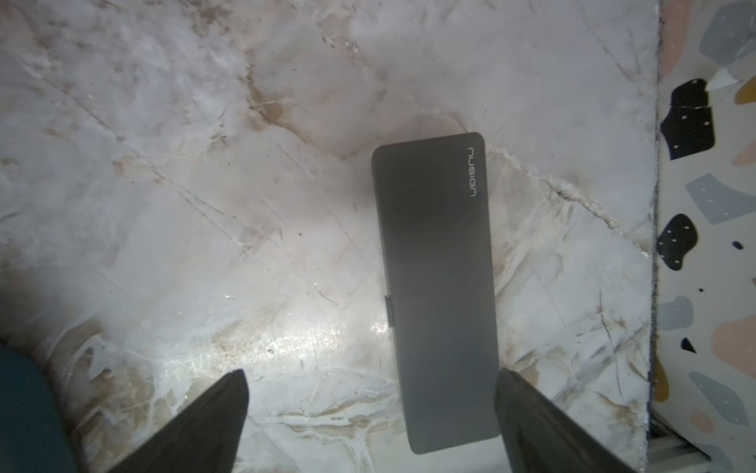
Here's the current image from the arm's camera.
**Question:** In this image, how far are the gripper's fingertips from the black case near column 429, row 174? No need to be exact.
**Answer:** 11 cm

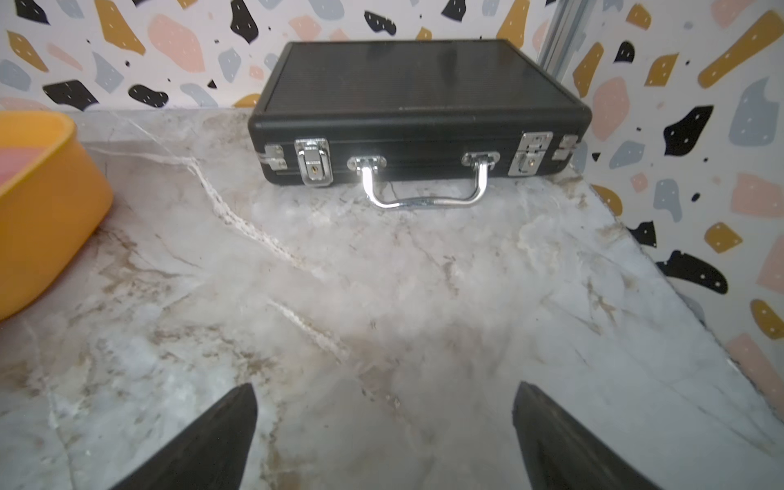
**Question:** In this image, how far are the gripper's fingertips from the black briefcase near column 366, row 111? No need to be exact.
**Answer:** 20 cm

